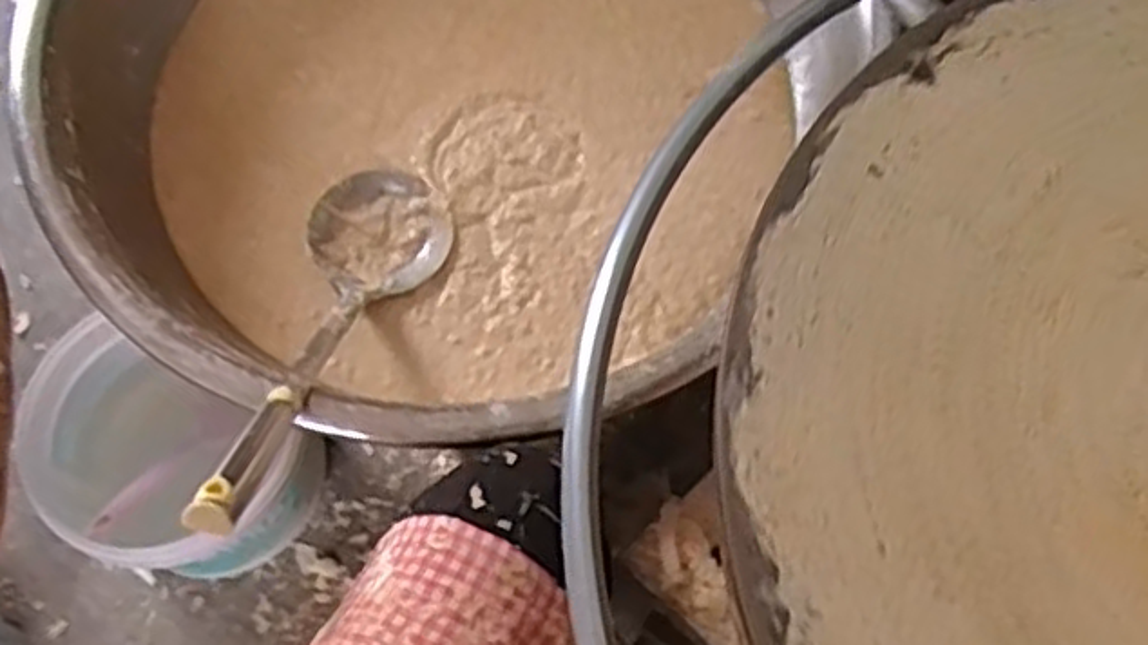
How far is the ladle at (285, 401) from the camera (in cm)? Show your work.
Edges: (438, 196), (181, 522)
Real span ≈ 27.1 cm
Span in the image = √((438 − 181)² + (522 − 196)²) = 415 px
Focal length ≈ 1070 px
Depth = focal length × real span / span in the image = 1070 × 27.1 / 415 = 69.9 cm
